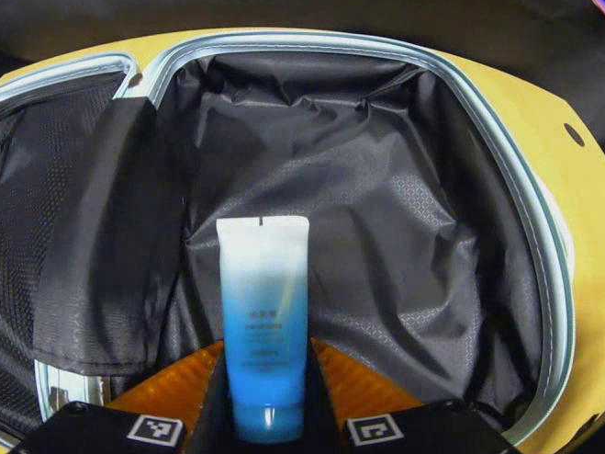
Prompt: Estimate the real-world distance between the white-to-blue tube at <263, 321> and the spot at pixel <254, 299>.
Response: 1.0 centimetres.

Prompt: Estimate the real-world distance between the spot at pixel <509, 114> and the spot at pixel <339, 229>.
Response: 29.6 centimetres.

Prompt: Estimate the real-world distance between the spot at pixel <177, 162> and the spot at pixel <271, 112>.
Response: 9.2 centimetres.

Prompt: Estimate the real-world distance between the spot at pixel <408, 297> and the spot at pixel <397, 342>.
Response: 3.2 centimetres.

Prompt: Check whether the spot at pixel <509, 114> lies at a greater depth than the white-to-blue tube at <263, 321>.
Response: Yes.

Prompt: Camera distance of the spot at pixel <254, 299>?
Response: 9.9 centimetres.

